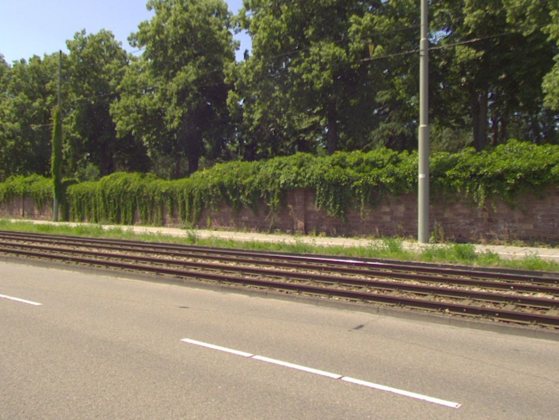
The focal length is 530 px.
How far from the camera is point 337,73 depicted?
2485 centimetres

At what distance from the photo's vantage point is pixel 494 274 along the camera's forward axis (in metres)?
10.9

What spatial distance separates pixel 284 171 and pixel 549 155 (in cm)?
983

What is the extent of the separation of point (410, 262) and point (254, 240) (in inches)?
224

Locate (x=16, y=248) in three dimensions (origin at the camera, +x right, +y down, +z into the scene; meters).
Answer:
(-8.09, 1.16, 15.61)

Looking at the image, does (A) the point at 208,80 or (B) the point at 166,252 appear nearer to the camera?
(B) the point at 166,252

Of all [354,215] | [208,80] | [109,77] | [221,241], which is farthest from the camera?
[109,77]

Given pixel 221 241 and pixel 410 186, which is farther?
pixel 410 186

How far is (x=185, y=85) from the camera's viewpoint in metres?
31.6

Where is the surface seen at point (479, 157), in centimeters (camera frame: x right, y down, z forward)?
(659, -171, 1819)

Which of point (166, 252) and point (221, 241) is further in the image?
point (221, 241)

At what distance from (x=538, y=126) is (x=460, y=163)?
2208cm

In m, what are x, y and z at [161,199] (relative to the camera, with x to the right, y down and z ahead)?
(-6.63, -0.58, 29.13)

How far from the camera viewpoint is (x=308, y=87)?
23330 millimetres

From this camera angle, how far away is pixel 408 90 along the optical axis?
28221mm

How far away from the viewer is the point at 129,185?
1218 inches

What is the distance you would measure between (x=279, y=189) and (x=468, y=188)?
772cm

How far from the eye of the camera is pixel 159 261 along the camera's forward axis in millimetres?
12012

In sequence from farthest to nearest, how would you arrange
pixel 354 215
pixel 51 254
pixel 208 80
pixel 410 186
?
pixel 208 80 → pixel 354 215 → pixel 410 186 → pixel 51 254

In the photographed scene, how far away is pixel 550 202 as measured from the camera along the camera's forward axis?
1743 cm

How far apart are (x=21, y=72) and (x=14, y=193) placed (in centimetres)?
1327

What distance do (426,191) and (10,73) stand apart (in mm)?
44319

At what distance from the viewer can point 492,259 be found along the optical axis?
13.3 metres
